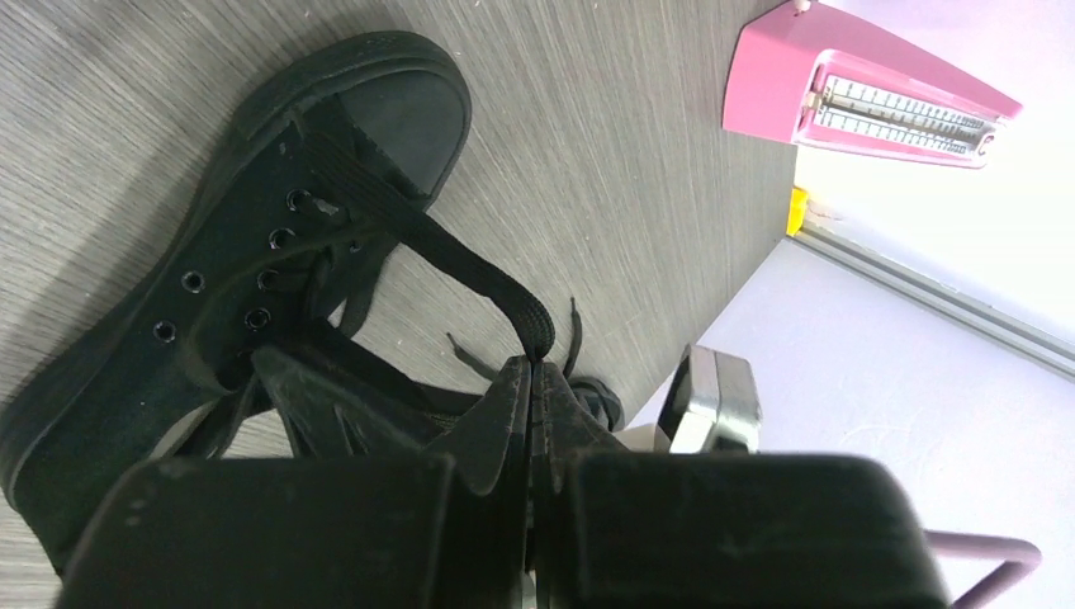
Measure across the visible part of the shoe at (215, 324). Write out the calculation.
True size ≈ 24.6 cm
Edges: (43, 546), (433, 44)
Apparent size = √((433 - 43)² + (546 - 44)²) = 636 px
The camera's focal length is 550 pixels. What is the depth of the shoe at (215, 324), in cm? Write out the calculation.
Depth = focal length × true size / apparent size = 550 × 24.6 / 636 = 21.3 cm
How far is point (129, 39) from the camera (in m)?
0.180
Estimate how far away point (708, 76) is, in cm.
44.8
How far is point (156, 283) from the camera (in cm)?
19.6
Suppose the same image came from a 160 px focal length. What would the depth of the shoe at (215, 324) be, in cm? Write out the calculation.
Depth = focal length × true size / apparent size = 160 × 24.6 / 636 = 6.2 cm
